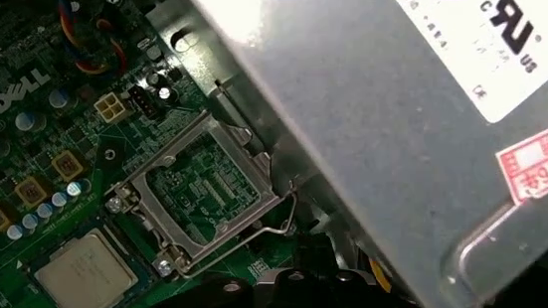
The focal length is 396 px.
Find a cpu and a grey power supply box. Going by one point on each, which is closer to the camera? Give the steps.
Cpu: pixel (83, 278), depth ≈ 16.9 cm
Grey power supply box: pixel (396, 58), depth ≈ 4.5 cm
Depths: 4.5 < 16.9
Answer: grey power supply box
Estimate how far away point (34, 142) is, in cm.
17.3
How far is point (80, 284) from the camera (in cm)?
16.8
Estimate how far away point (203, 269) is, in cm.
17.2
